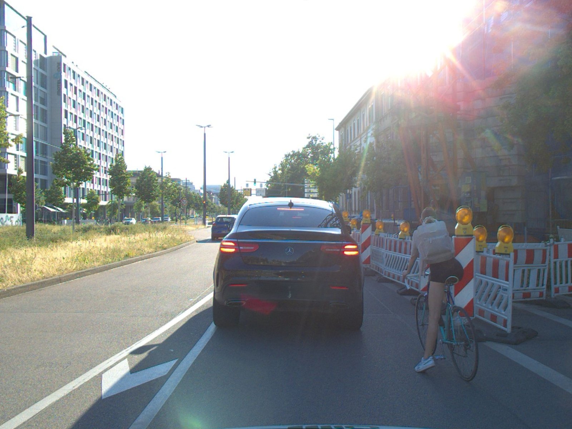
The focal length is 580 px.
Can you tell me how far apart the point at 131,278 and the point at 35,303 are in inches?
150

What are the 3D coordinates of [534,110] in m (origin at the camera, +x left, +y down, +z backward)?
(-5.11, -2.04, -11.70)

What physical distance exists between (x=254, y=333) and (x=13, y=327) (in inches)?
125

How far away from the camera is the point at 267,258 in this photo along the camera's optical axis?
275 inches

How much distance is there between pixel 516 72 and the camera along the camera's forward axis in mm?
12123

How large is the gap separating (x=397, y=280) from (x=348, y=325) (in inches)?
200

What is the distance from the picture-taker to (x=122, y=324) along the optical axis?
7.97m

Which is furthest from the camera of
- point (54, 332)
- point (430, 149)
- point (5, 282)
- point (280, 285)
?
point (430, 149)

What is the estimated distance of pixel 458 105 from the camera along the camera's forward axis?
1532 centimetres

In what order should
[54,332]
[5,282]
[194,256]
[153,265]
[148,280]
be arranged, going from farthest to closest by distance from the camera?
1. [194,256]
2. [153,265]
3. [148,280]
4. [5,282]
5. [54,332]

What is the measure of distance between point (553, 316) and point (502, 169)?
25.9ft

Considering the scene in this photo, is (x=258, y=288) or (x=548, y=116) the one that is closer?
(x=258, y=288)

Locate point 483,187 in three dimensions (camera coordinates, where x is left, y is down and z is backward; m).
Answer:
(-5.25, -0.69, -15.19)

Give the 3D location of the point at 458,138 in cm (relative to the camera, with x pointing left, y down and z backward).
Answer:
(-458, -193, -1523)

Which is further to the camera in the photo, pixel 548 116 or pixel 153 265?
pixel 153 265

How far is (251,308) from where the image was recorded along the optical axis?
789 centimetres

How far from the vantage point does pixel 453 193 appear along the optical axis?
15014 millimetres

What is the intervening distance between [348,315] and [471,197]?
8455 mm

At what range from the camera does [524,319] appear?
8.79 meters

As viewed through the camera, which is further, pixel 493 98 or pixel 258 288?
pixel 493 98

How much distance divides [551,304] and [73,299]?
27.5 ft

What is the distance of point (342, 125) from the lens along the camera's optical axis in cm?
7027

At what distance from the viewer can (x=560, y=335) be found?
7.62 meters
